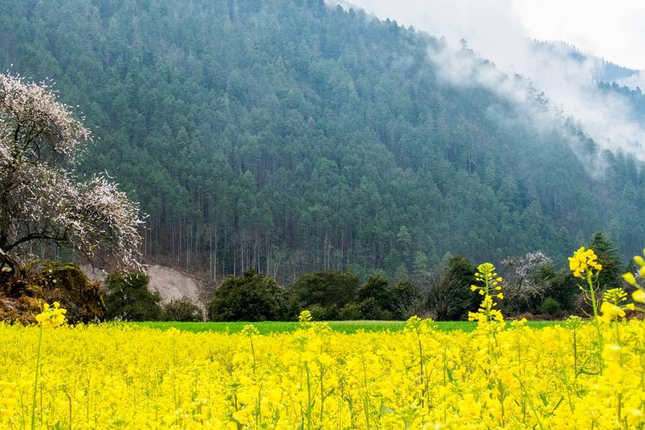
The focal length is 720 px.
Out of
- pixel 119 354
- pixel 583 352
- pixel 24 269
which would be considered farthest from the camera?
pixel 24 269

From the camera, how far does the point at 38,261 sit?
26.8 m

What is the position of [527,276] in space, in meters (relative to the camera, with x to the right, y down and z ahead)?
(13.53, 4.03, 48.14)

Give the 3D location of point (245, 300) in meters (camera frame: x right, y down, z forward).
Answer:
(-4.13, 4.56, 38.54)

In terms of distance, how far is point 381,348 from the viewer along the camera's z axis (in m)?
8.11

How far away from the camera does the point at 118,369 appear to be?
11281 mm

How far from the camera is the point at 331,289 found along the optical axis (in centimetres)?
4920

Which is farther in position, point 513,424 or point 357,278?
point 357,278

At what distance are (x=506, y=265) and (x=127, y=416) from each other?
58.9m

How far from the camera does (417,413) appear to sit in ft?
8.50

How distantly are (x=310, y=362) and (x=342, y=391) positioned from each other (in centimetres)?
207

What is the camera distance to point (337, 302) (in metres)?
47.8

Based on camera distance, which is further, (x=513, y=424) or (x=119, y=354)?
(x=119, y=354)

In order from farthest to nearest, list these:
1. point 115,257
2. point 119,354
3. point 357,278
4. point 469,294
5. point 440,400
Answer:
1. point 357,278
2. point 469,294
3. point 115,257
4. point 119,354
5. point 440,400

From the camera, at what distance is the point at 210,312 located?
41.3 metres

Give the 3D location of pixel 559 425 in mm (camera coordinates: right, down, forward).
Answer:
(1188, 1054, 3703)

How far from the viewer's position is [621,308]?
2968 mm

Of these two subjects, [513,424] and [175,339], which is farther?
[175,339]

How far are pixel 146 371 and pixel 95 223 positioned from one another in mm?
16620

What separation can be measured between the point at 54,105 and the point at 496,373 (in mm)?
26200

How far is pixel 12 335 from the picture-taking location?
48.6 feet

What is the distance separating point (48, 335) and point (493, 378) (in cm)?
1322

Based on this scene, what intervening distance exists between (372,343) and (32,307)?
1515cm
